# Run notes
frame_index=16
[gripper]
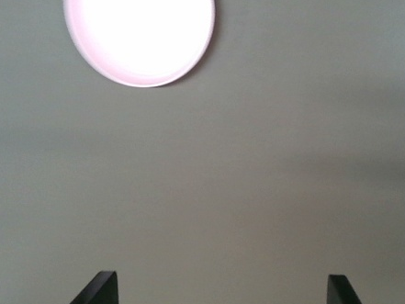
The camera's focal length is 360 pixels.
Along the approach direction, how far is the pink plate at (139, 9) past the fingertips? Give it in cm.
33.6 cm

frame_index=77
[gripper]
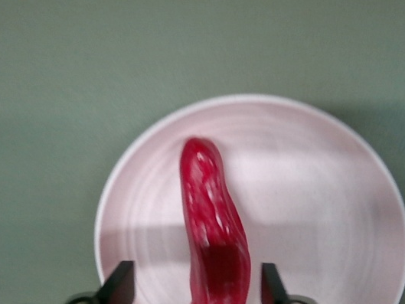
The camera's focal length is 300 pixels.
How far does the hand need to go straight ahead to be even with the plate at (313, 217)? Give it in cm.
4.0 cm

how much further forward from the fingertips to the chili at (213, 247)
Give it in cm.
1.2 cm

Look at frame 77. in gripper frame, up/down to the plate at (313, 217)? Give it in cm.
Up by 3.0 cm

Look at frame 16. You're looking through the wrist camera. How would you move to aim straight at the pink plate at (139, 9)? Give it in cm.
Left by 13.3 cm, up by 23.7 cm

